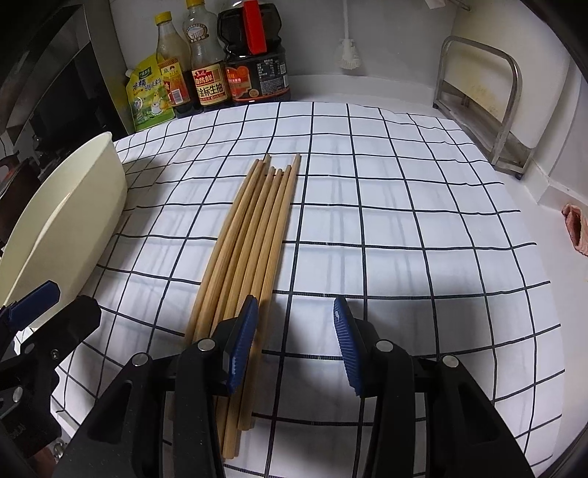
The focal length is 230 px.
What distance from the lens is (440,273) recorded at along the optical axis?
0.133m

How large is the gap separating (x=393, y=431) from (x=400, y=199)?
17.5 cm

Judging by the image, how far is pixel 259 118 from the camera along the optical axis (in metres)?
0.264

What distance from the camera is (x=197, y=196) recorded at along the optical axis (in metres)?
0.201

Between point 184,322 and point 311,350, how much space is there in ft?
0.277

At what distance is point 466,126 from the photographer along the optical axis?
0.746 ft

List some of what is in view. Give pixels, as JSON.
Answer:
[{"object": "steel rack", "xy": [507, 110]}, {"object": "bowl", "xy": [74, 206]}, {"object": "bottles", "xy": [206, 59]}]

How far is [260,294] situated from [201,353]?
6.8cm

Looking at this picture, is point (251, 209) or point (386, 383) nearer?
point (386, 383)

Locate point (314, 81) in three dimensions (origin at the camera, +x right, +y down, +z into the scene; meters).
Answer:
(0.034, -0.311, 0.329)

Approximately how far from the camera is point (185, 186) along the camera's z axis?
212mm

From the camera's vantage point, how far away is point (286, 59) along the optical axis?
30.2 centimetres

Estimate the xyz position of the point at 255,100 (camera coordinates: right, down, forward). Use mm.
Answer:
(-61, -233, 289)

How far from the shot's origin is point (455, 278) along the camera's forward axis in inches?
5.08

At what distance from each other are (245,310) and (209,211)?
116 millimetres

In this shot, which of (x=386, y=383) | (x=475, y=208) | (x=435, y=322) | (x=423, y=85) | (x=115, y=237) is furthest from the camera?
(x=423, y=85)

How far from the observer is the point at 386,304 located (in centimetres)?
12.9
